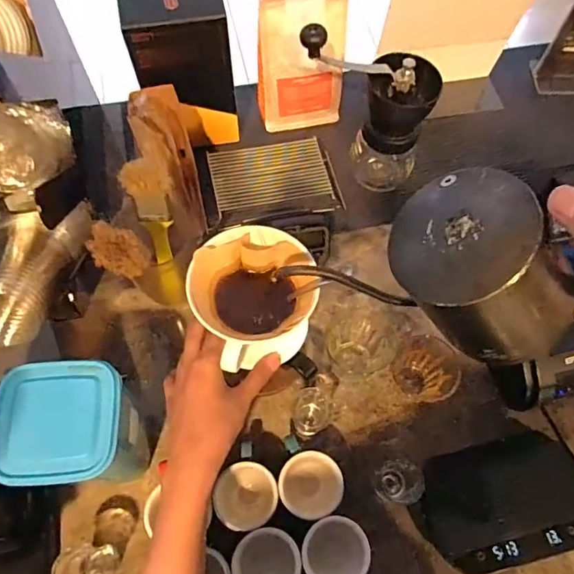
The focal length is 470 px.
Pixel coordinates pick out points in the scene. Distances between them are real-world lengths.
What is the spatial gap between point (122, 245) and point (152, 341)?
0.17 metres

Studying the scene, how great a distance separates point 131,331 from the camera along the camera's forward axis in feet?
1.87

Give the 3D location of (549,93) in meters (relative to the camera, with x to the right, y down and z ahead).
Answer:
(0.431, -0.312, 0.782)

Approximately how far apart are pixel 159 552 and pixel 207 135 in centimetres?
52.8

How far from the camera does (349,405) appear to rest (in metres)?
0.55

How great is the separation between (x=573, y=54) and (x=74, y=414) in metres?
0.85

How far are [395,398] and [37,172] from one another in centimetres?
46.3

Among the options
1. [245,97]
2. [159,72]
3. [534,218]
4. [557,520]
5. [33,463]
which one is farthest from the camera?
[245,97]

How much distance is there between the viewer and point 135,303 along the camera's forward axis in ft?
1.99

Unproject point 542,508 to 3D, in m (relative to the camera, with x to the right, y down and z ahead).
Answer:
(0.271, 0.237, 0.471)

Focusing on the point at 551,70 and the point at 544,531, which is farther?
the point at 551,70

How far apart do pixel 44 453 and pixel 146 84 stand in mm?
438

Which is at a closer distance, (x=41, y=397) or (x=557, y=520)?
(x=41, y=397)

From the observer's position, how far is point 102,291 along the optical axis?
59.9 cm

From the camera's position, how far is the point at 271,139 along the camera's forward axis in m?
0.75

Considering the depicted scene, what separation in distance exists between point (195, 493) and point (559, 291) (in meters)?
0.32

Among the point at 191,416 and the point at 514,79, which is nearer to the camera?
the point at 191,416

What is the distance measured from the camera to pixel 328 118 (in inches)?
28.48

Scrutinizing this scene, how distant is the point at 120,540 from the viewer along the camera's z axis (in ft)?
1.55

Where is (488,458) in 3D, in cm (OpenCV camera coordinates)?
(23.0, 19.9, 51.3)

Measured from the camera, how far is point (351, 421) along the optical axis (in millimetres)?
533

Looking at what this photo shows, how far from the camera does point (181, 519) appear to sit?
36.0 cm

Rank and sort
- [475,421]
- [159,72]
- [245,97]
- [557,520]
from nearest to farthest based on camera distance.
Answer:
[557,520] < [475,421] < [159,72] < [245,97]
